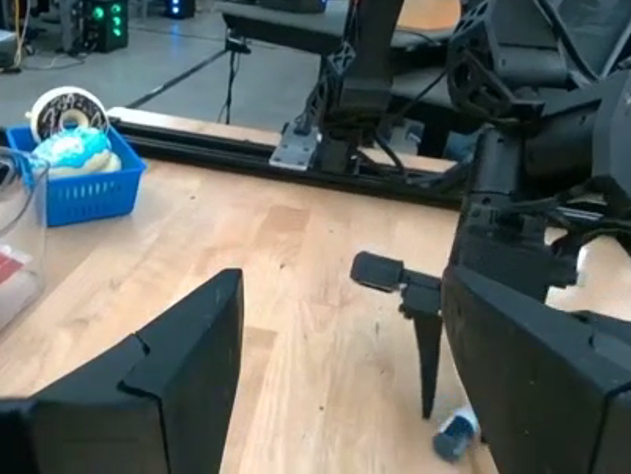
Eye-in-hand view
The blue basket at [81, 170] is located 44.1 cm from the end effector's fingertips.
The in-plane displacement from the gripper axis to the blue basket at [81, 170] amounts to 21.7 cm left and 9.0 cm down.
